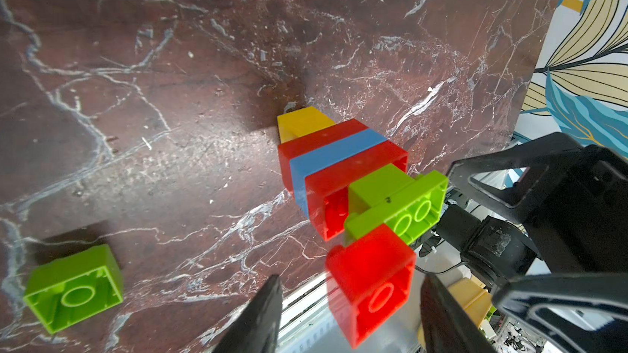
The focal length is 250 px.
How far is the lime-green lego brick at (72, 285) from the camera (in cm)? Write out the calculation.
Physical size ≈ 3.7 cm
Edge pixels: (60, 259), (87, 318)
Size in pixels = sqrt((87 - 60)^2 + (318 - 259)^2) = 65 px
Distance = focal length * physical size / size in pixels = 250 * 3.7 / 65 = 14.2 cm
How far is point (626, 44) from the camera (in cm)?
44.5
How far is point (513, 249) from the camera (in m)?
0.359
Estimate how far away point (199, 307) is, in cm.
22.7
